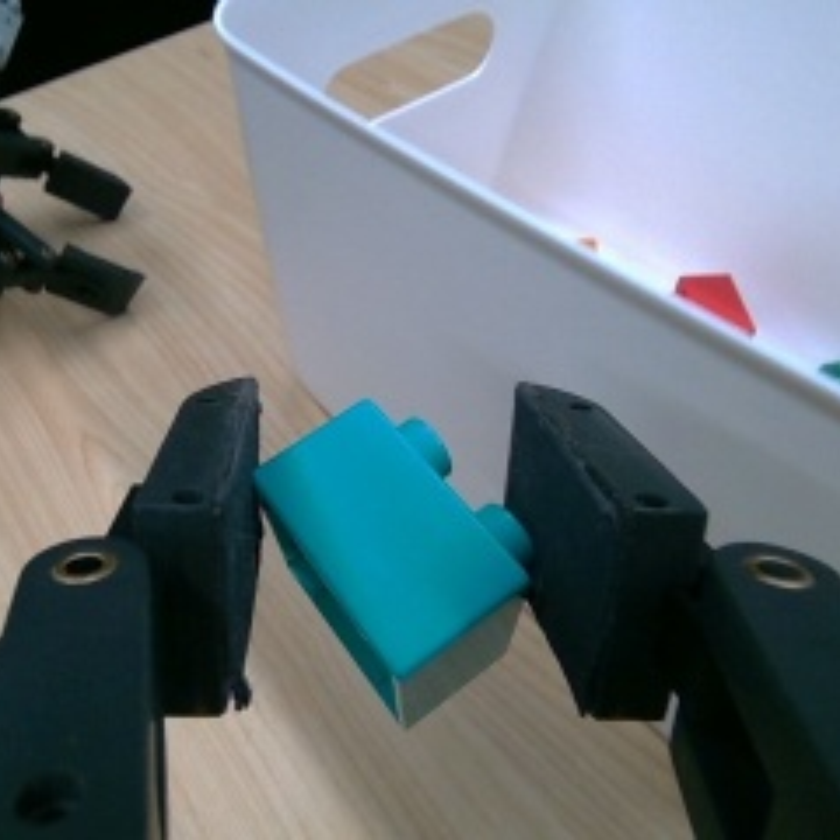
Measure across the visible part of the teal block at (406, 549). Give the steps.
Actual span ≈ 3.9 cm
Edges: (321, 427), (489, 668)
Span in the image = √((489 - 321)² + (668 - 427)²) = 294 px
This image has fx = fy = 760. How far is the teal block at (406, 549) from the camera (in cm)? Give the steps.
Distance = focal length × actual span / span in the image = 760 × 3.9 / 294 = 10.1 cm
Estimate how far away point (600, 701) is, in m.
0.082
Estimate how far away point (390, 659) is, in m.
0.087
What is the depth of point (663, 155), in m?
0.308
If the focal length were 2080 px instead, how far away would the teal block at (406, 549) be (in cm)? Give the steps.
Distance = focal length × actual span / span in the image = 2080 × 3.9 / 294 = 27.6 cm
